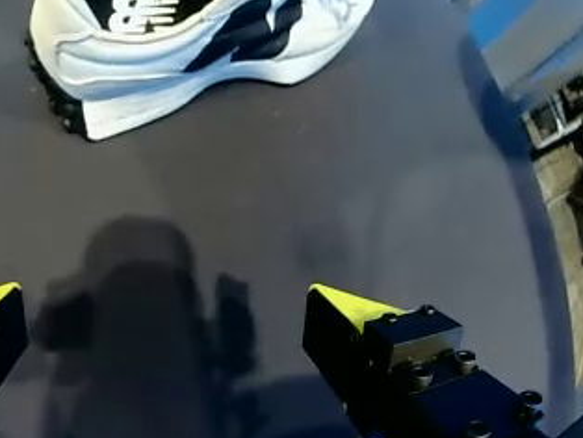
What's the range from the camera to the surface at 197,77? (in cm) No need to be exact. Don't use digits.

Twenty-four centimetres.

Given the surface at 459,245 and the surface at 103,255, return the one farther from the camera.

The surface at 459,245.

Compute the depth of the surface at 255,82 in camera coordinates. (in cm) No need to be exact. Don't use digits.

Twenty-nine centimetres.

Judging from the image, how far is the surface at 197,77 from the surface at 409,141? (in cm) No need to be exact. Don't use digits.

Nineteen centimetres.

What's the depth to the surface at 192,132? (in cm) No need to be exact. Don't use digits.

Twenty-six centimetres.

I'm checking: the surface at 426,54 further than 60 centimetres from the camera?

Nope.

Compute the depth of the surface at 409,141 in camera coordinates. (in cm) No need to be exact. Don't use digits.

Thirty-three centimetres.

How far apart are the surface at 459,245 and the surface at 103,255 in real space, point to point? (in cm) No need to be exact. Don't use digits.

Twenty-nine centimetres.

